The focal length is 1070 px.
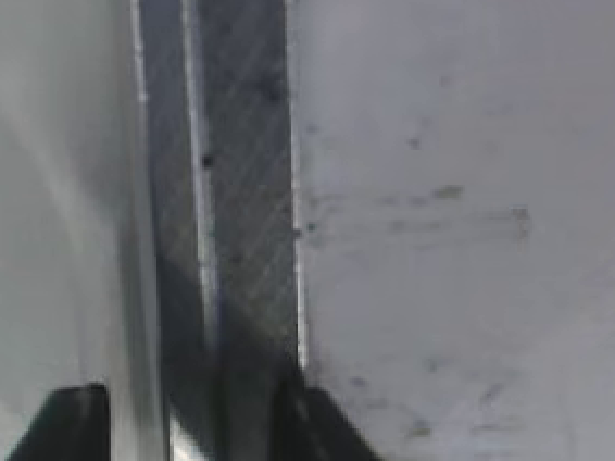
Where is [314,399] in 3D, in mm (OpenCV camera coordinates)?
(1, 18, 114)

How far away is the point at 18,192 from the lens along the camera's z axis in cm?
11.5

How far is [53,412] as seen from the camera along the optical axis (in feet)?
0.351

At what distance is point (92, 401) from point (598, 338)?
0.201 feet

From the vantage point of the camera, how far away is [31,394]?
0.405 ft

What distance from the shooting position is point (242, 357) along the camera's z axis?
123 mm

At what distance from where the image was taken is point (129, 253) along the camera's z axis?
0.393ft

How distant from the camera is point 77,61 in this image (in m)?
0.111

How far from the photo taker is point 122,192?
0.384ft

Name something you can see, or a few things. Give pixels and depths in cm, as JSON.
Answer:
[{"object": "frame rail", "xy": [235, 131], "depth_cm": 11.4}]

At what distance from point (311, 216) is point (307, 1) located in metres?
0.024

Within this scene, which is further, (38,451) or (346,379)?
(346,379)

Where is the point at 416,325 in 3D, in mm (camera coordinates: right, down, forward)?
(12, 11, 127)

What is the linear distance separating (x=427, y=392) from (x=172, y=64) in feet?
0.163

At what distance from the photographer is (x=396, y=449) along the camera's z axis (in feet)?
0.432

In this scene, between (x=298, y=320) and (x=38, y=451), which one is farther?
(x=298, y=320)
